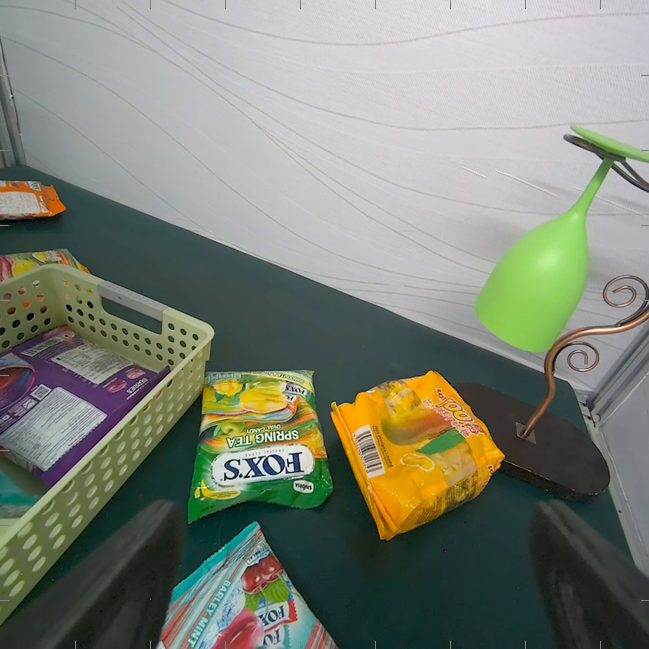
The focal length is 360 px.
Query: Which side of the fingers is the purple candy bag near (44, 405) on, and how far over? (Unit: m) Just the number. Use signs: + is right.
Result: -0.291
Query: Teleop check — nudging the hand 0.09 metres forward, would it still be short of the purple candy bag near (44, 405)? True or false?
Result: true
